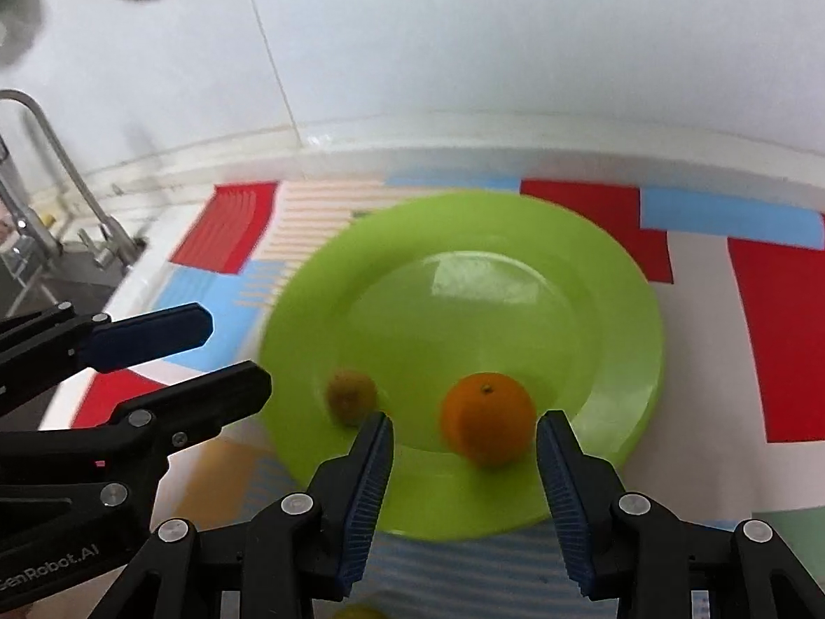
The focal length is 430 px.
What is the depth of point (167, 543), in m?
0.057
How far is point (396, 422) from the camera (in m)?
0.206
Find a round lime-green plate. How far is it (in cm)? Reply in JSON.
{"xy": [436, 290], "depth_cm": 25.7}
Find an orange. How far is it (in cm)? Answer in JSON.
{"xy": [487, 420], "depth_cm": 16.7}
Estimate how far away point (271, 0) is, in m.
0.229
